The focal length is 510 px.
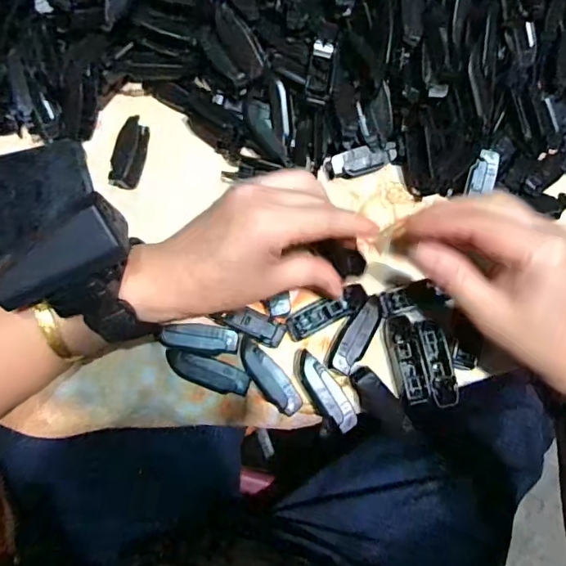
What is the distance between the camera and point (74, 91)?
0.34 m

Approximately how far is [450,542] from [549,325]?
0.37 meters

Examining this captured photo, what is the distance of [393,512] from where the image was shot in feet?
1.77

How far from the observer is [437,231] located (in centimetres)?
28.4

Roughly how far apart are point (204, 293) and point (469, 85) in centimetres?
21.9

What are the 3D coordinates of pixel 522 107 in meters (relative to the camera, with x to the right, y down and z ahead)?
(0.167, -0.123, 0.354)

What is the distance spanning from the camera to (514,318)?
0.875ft

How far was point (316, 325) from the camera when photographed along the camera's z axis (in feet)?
1.09

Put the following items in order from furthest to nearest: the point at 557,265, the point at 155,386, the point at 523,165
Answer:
1. the point at 523,165
2. the point at 155,386
3. the point at 557,265

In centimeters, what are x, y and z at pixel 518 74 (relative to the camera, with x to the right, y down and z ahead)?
(16.5, -14.6, 35.3)

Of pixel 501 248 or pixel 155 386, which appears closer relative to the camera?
pixel 501 248

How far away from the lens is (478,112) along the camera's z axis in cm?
33.5

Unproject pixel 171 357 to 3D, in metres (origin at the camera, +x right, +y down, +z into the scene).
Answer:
(-0.071, 0.047, 0.321)

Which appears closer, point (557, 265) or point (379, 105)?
point (557, 265)

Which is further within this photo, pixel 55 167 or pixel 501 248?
pixel 55 167

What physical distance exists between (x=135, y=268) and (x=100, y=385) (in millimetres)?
91

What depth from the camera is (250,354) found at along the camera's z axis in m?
0.32

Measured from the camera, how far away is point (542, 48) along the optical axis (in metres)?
0.36

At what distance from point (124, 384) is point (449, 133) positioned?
27.2 cm

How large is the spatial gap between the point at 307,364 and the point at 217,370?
56 mm

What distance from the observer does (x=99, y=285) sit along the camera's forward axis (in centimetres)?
26.2

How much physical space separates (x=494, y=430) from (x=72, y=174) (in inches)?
19.09

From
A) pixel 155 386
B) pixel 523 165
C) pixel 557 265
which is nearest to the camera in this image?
pixel 557 265
